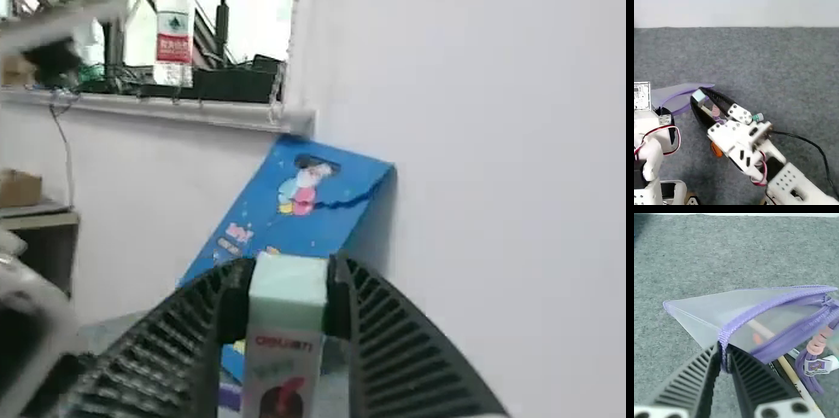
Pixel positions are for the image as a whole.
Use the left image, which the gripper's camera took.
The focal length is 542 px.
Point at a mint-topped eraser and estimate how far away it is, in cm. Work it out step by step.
Location: (283, 366)
Opposite edges: (244, 351), (321, 356)
Size in pixels = √((321 − 244)² + (356 − 351)²) = 77 px
Actual size ≈ 1.7 cm
Distance = focal length × actual size ÷ size in pixels = 542 × 1.7 ÷ 77 = 12.0 cm
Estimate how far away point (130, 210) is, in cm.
99.7
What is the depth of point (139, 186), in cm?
98.0
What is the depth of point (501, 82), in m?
0.505
